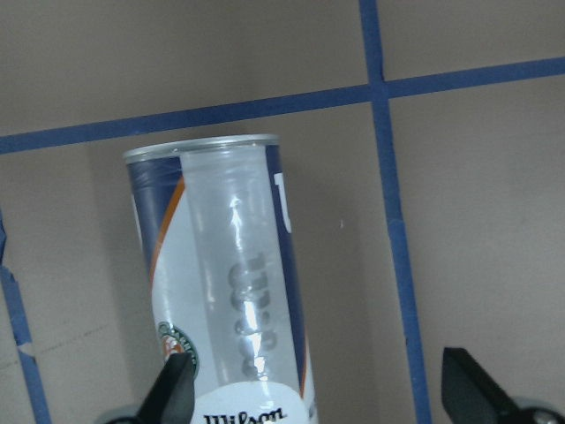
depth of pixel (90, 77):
23.3 cm.
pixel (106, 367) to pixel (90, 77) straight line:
17.5 cm.
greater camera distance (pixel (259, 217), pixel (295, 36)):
Pixel (295, 36).
